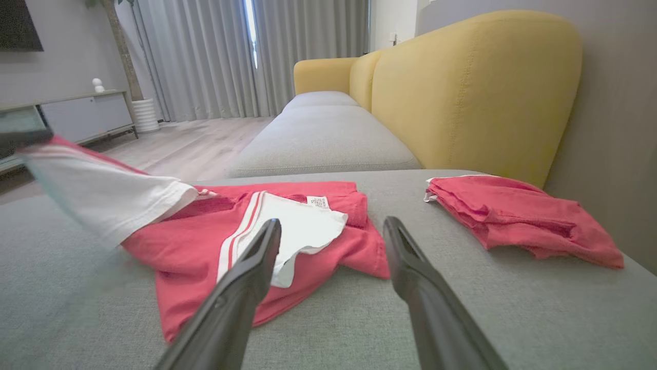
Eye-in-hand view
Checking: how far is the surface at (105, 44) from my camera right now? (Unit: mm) approx. 2601 mm
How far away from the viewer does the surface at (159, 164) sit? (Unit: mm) approx. 1830 mm
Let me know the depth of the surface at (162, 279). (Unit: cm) approx. 23.5 cm
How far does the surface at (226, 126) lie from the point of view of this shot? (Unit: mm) approx. 3026 mm
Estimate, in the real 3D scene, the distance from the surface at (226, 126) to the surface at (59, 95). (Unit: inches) approx. 58.3 in
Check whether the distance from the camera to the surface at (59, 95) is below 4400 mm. yes
